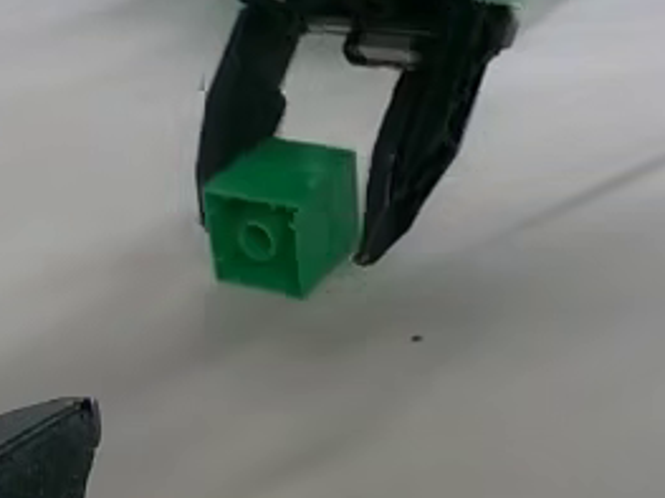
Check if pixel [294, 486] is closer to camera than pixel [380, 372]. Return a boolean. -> true
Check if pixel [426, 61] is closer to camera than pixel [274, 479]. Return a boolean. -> false
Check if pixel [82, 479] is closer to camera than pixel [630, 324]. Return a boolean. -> true
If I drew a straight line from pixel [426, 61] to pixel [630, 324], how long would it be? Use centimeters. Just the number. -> 9.3
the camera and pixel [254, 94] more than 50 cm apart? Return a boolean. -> false
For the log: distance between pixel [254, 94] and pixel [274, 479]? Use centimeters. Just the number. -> 12.8
